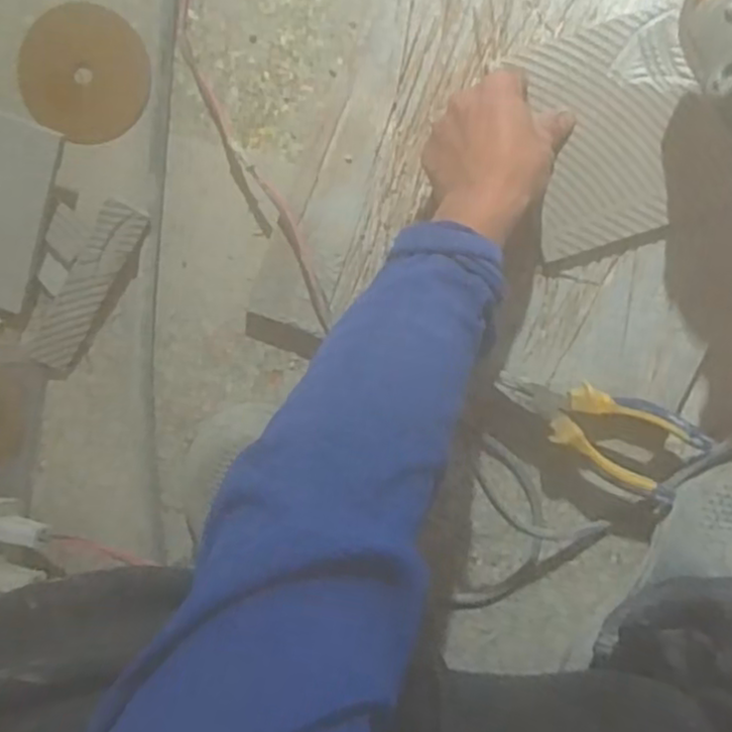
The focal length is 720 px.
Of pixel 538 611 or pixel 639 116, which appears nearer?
pixel 639 116

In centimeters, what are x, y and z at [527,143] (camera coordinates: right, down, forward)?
(9.8, -13.7, 43.6)

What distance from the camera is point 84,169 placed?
0.541 meters

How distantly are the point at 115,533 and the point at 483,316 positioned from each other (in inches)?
15.92

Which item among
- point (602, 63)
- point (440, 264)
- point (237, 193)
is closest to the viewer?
point (440, 264)

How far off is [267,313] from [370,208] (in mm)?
112

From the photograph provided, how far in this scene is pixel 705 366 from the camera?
579mm

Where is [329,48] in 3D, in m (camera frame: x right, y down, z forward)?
(-0.028, -0.243, 0.530)

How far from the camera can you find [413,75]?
511 mm

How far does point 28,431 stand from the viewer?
0.586 m

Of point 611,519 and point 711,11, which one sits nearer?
point 711,11

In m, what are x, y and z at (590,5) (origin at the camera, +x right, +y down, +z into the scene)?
(0.158, -0.256, 0.498)

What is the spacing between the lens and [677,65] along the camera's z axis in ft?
1.636

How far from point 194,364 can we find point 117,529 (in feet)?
0.545

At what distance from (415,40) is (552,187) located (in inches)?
5.69

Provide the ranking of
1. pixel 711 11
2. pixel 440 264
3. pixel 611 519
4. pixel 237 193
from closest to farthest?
pixel 440 264 < pixel 711 11 < pixel 237 193 < pixel 611 519

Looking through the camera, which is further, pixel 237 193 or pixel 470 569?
pixel 470 569

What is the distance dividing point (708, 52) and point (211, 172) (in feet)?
1.138

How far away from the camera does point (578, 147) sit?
0.510 m

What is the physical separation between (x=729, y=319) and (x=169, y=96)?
46.7 cm

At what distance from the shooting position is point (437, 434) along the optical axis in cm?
33.0

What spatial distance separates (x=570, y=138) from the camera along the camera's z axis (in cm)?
50.9

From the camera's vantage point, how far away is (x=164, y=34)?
1.718 feet
